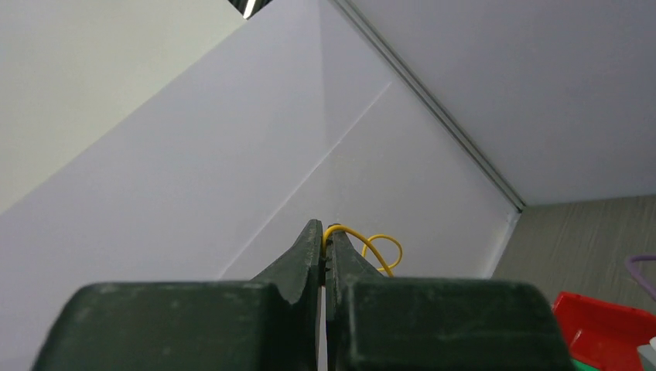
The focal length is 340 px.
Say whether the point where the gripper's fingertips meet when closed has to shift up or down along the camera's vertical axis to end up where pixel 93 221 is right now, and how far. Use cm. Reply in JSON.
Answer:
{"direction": "down", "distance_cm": 4.7}

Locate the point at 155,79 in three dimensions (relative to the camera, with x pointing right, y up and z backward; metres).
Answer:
(-0.382, 0.239, -0.738)

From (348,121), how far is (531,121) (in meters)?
0.459

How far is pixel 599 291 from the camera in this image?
690 mm

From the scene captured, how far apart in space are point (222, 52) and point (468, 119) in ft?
2.238

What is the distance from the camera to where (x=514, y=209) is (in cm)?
105.7

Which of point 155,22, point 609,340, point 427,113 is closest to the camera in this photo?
point 609,340

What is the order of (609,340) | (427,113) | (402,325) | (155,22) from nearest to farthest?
(402,325) → (609,340) → (155,22) → (427,113)

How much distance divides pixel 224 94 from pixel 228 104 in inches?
0.97

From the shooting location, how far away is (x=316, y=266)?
3.69 inches

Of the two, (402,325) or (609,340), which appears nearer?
(402,325)

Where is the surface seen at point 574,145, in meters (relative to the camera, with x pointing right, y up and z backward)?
(0.605, 0.103, -0.810)

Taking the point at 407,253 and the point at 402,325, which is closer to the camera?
the point at 402,325

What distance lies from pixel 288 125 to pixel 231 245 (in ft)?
1.013

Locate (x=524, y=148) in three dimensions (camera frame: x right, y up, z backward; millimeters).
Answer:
(535, 106, -904)

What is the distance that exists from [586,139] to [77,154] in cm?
110.2

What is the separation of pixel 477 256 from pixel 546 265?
0.177 metres

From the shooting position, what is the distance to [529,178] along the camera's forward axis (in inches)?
37.98

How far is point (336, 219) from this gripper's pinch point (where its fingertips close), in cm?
66.7

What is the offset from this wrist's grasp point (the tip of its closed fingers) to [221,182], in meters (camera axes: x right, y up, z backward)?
(-0.229, 0.028, -0.579)

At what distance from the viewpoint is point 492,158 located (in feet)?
3.290

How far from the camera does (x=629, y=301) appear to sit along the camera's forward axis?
25.12 inches

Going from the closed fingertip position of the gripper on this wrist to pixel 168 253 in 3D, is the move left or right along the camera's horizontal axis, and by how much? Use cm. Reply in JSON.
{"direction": "left", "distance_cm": 31.6}

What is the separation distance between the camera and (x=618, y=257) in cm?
71.1

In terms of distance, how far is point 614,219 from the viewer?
2.570 ft

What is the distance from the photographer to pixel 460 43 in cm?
80.1
